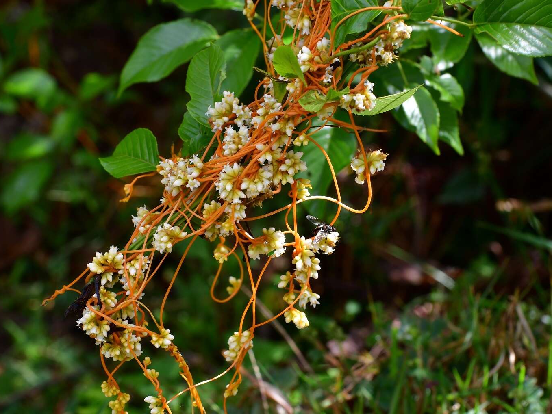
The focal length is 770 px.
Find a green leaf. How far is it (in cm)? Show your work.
Location: (166, 50)
Edges: (118, 87), (208, 24)
Span in pixels = √((208 - 118)² + (87 - 24)²) = 110 px
Actual span ≈ 5.9 cm
Distance from the camera = focal length × actual span / span in pixels = 770 × 5.9 / 110 = 41.3 cm
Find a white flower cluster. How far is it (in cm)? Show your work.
Location: (385, 46)
Edges: (359, 64), (410, 27)
Span in pixels = √((410 - 359)² + (64 - 27)²) = 63 px
Actual span ≈ 2.6 cm
Distance from the camera = focal length × actual span / span in pixels = 770 × 2.6 / 63 = 31.8 cm
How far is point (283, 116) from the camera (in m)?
0.318
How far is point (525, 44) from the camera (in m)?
0.324
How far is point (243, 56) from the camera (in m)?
0.400
